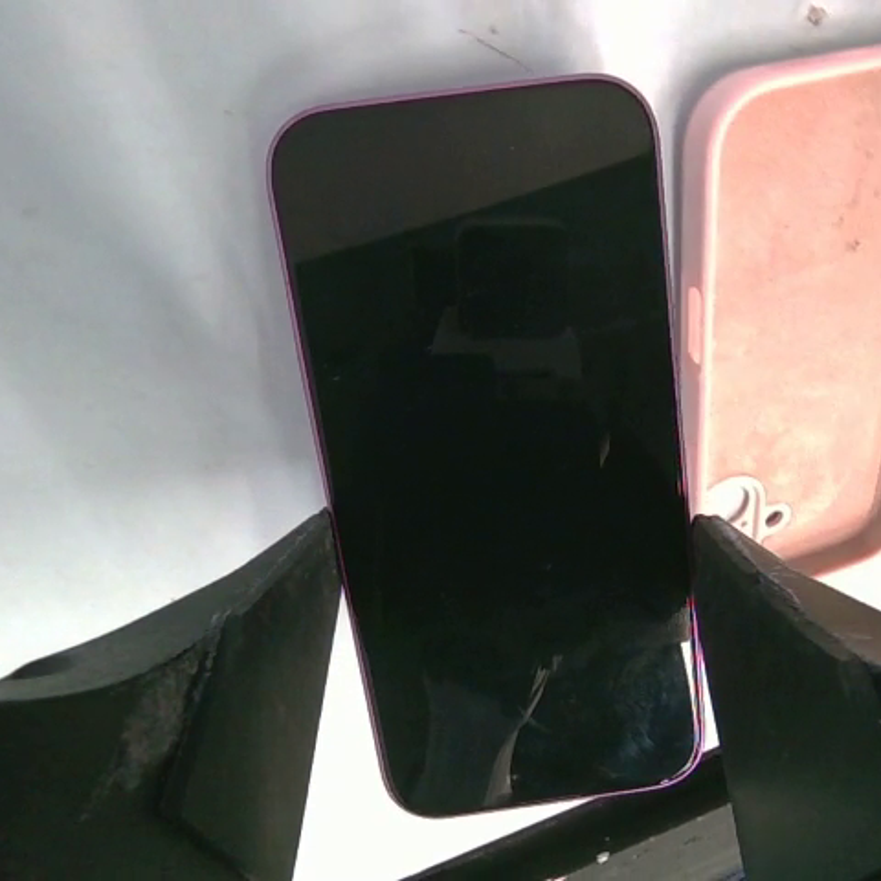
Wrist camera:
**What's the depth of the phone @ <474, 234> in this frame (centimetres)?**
13.2 cm

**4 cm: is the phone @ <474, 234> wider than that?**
yes

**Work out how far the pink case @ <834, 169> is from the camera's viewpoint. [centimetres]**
17.1 cm

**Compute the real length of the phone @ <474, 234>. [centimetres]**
14.6 cm

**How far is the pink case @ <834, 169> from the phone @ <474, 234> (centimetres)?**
9.6 cm

